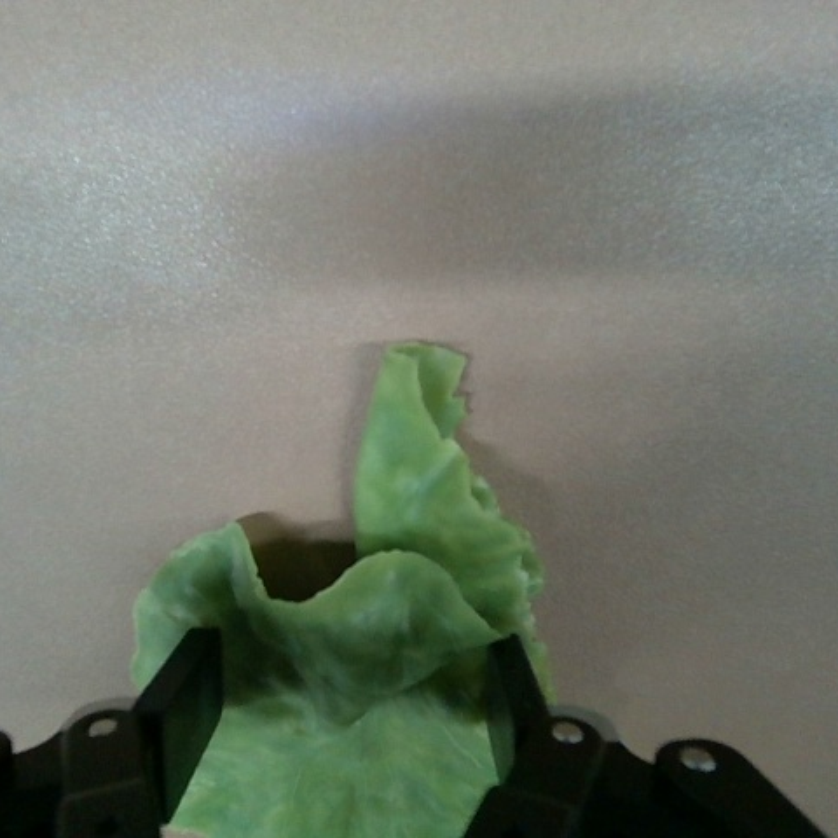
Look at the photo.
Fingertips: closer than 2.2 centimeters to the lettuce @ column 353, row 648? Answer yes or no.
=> No
